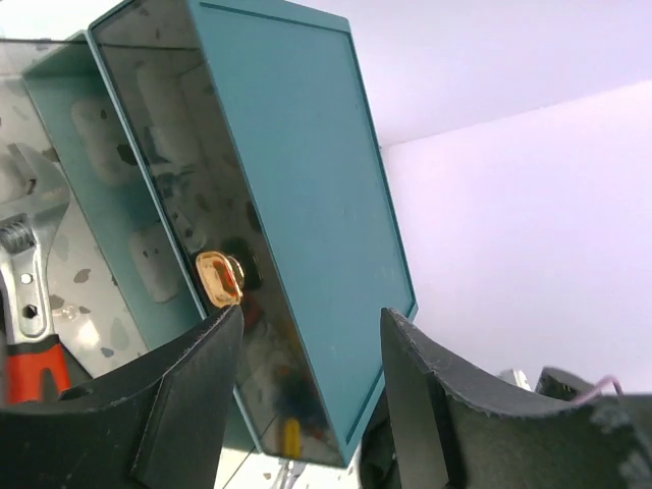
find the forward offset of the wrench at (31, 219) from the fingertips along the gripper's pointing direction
11.5 centimeters in the pointing direction.
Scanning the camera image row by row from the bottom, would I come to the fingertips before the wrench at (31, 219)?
Yes.
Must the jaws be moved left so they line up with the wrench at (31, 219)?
yes
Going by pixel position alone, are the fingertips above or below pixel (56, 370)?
In the shot, the fingertips are above pixel (56, 370).
